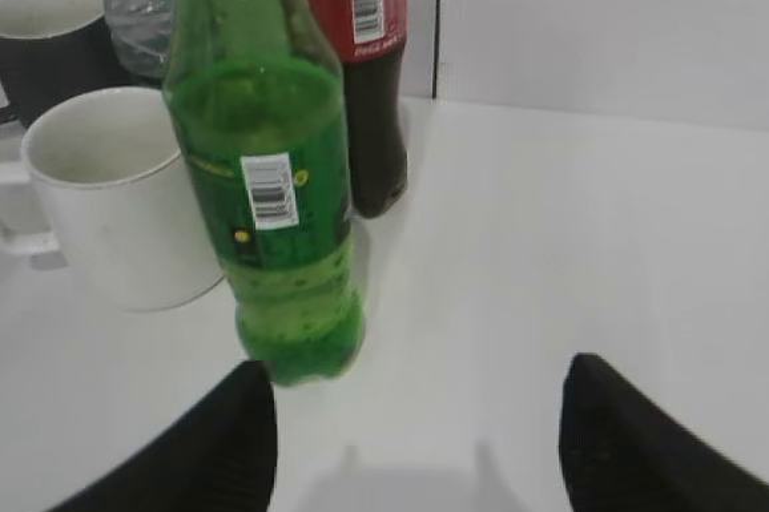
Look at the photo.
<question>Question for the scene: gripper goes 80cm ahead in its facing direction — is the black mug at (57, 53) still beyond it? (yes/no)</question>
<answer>no</answer>
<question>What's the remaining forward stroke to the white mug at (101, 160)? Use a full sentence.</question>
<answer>Along the gripper's pointing direction, the white mug at (101, 160) lies ahead of the fingertips by 256mm.</answer>
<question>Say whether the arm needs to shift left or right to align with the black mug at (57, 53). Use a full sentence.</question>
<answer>Compared with the jaws, the black mug at (57, 53) is off to the left.</answer>
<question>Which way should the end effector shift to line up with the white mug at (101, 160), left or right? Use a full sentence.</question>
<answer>To grasp the white mug at (101, 160), the jaws have to slide left.</answer>
